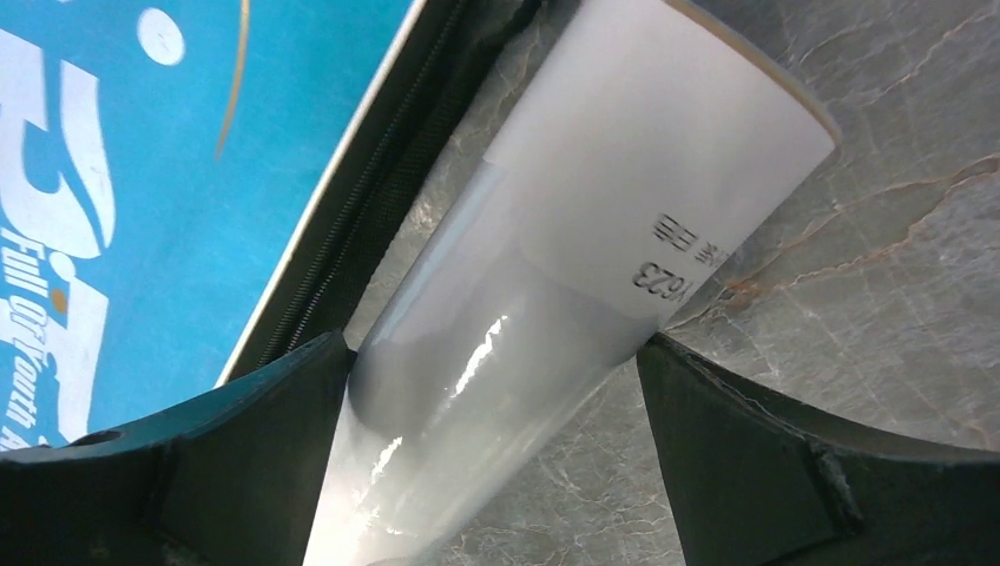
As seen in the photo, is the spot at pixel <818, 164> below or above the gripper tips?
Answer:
above
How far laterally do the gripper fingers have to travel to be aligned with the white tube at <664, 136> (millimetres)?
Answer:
right: 35
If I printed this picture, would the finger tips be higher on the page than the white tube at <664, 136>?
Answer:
no
